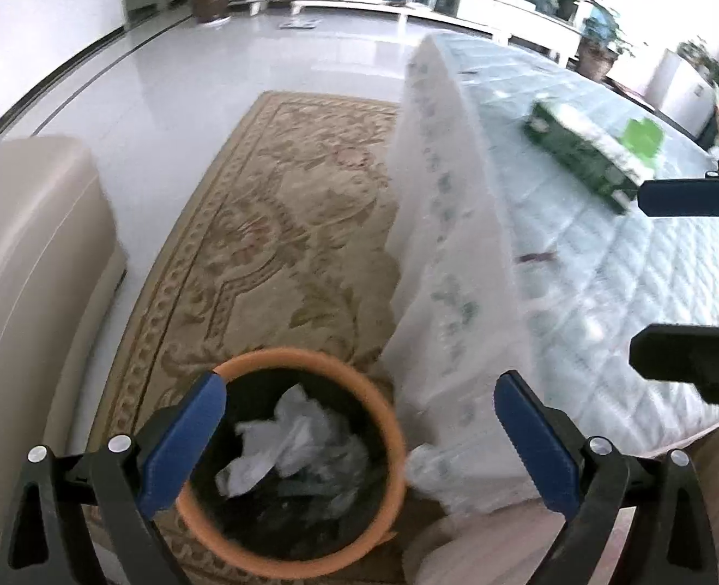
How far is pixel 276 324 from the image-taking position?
2.126ft

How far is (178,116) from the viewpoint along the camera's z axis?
3.454 feet

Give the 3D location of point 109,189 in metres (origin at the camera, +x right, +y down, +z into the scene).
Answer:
(-0.816, -0.332, 0.833)

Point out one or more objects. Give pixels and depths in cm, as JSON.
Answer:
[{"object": "green box", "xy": [587, 156], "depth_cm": 22.8}, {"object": "orange-rimmed bin", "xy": [298, 557], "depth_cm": 26.4}, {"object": "patterned rug", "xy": [271, 227], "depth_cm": 77.3}, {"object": "table", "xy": [625, 276], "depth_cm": 19.4}]

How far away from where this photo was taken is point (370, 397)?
1.125ft

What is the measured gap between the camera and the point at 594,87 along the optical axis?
453mm

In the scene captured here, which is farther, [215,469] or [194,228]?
[194,228]

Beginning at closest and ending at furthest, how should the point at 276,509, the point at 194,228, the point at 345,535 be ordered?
the point at 345,535 → the point at 276,509 → the point at 194,228

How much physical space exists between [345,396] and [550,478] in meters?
0.334

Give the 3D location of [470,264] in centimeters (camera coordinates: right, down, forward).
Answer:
(8.8, -2.2, 25.6)

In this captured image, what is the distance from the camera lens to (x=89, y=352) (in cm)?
52.2

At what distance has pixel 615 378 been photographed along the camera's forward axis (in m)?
0.151

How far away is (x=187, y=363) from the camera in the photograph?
0.585m

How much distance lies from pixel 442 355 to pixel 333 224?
0.557 m

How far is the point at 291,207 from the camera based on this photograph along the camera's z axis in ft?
2.659

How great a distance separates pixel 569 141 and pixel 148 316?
77.7 cm

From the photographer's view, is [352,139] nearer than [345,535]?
No

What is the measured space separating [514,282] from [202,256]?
2.301 feet
